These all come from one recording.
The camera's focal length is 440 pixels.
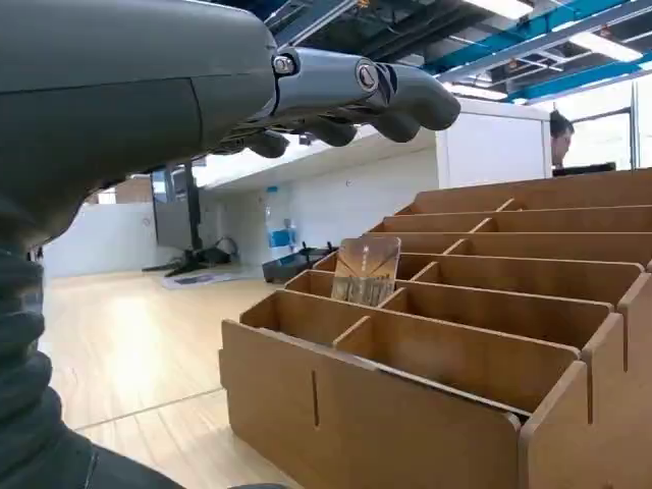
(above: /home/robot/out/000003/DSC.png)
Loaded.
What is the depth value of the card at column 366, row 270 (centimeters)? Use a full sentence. The distance between the camera and the card at column 366, row 270 comes out to 24.6 centimeters.
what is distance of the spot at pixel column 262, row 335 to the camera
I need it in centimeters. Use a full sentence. The spot at pixel column 262, row 335 appears at a camera distance of 21.9 centimeters.
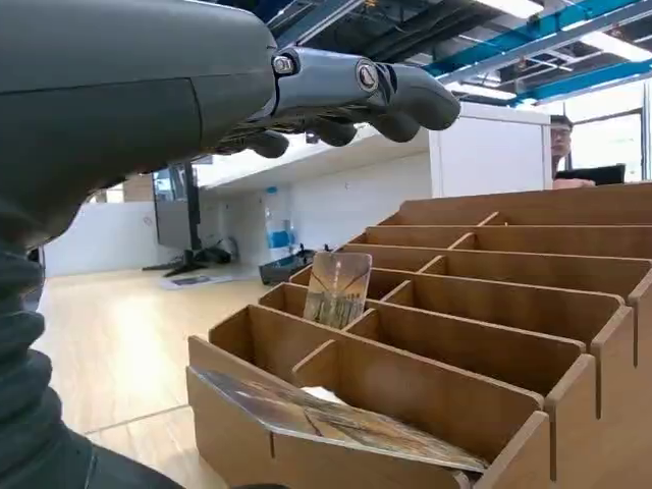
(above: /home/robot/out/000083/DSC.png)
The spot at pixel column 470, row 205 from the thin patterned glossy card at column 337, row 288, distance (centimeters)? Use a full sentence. A string stretched from the spot at pixel column 470, row 205 to the thin patterned glossy card at column 337, row 288 would measure 10.7 centimeters.
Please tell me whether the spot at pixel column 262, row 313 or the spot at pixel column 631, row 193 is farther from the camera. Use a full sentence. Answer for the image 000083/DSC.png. Between the spot at pixel column 262, row 313 and the spot at pixel column 631, row 193, the greater distance from the camera belongs to the spot at pixel column 262, row 313.
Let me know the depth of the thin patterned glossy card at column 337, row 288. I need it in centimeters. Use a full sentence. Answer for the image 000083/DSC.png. The camera is separated from the thin patterned glossy card at column 337, row 288 by 23.2 centimeters.
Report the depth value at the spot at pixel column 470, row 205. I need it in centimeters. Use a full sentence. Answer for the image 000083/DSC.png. The camera sees the spot at pixel column 470, row 205 at a depth of 27.7 centimeters.
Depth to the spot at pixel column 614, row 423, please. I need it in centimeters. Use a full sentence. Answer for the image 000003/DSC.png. Measured from the camera, the spot at pixel column 614, row 423 is 13.6 centimeters away.
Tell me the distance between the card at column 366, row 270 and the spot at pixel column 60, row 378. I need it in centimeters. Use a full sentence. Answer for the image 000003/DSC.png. A string stretched from the card at column 366, row 270 to the spot at pixel column 60, row 378 would measure 29.9 centimeters.
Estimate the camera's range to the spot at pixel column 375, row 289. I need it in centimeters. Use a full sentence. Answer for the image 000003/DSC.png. The photo places the spot at pixel column 375, row 289 at a depth of 23.6 centimeters.
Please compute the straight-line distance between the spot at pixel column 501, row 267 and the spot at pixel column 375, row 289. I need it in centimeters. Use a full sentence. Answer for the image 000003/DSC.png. A string stretched from the spot at pixel column 501, row 267 to the spot at pixel column 375, row 289 would measure 6.5 centimeters.
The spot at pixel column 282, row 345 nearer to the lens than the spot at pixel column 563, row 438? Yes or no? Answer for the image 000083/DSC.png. No.
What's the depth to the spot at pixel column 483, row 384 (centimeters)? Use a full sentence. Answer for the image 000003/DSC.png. The spot at pixel column 483, row 384 lies at roughly 15.9 centimeters from the camera.
